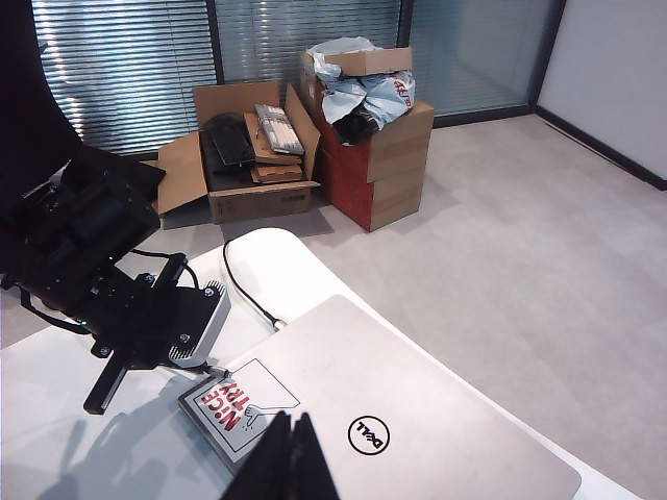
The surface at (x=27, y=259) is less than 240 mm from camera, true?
Nope.
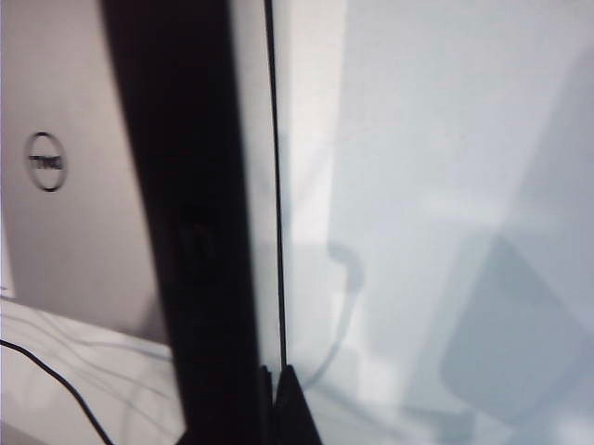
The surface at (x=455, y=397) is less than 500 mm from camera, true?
Yep.
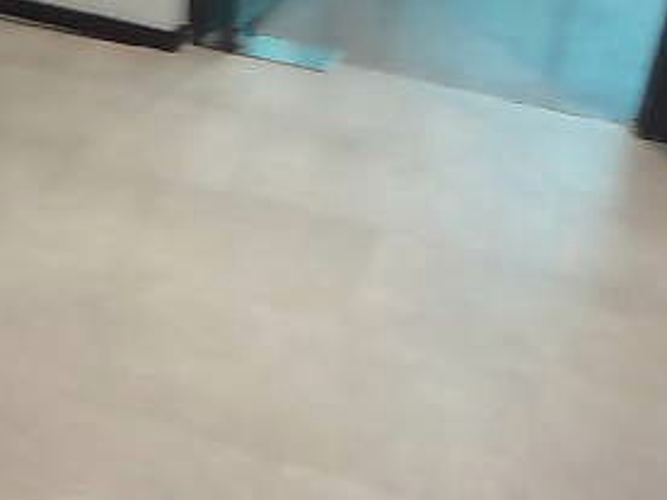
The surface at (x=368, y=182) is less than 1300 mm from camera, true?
Nope.
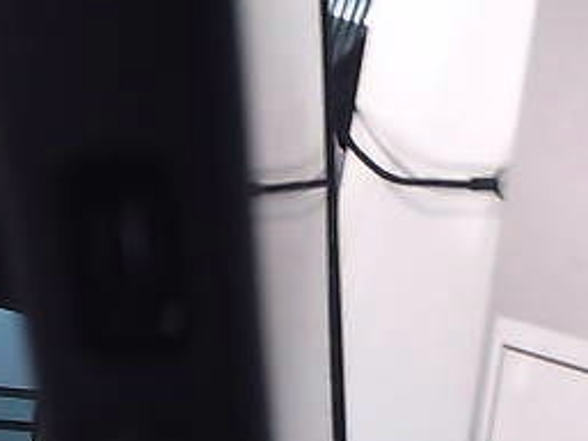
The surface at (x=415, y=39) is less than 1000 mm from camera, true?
Yep.
